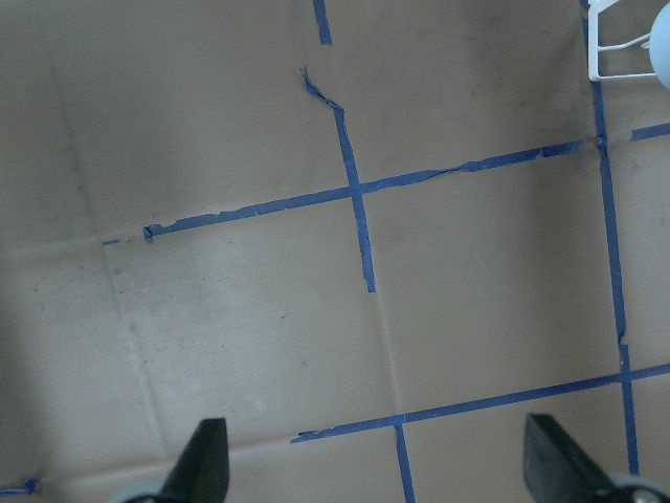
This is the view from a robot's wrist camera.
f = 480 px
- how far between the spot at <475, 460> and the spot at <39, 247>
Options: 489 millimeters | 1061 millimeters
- 489 millimeters
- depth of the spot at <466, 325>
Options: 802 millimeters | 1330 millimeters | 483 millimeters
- 483 millimeters
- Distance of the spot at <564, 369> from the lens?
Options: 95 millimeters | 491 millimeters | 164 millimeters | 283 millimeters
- 491 millimeters
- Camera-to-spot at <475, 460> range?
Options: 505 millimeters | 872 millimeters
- 505 millimeters
